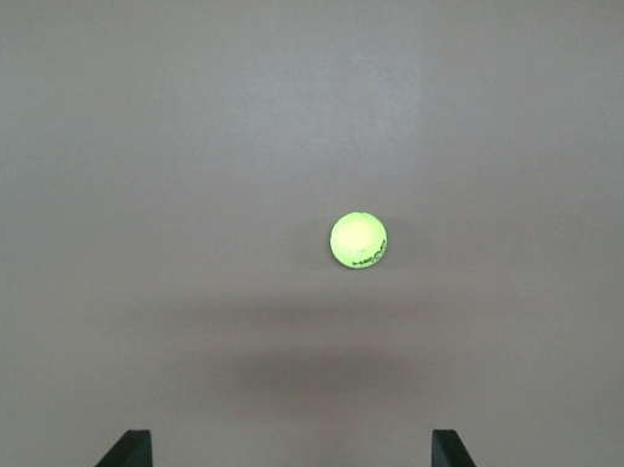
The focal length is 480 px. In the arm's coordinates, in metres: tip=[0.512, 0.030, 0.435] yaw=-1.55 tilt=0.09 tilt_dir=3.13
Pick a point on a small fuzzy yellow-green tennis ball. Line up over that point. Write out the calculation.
Small fuzzy yellow-green tennis ball: at (359, 235)
Where the gripper would land: (316, 245)
Gap right in the image ≈ 0.051 m
Gap up in the image ≈ 0.018 m
Image right, in the arm's axes = (cos(yaw), sin(yaw)) = (cos(-1.55), sin(-1.55)) = (0.021, -1.000)
Image up, in the arm's axes = (-sin(yaw), cos(yaw)) = (1.000, 0.021)
Move = gap right * image right + gap up * image up = 0.051 * (0.021, -1.000) + 0.018 * (1.000, 0.021) = (0.019, -0.051) m
New position = tip + move = (0.512, 0.030) + (0.019, -0.051) = (0.531, -0.021) m
Distance to move = sqrt(0.019^2 + (-0.051)^2) = 0.054 m
Lined up already (within 0.02 m)? 0.054 >= 0.02, so no
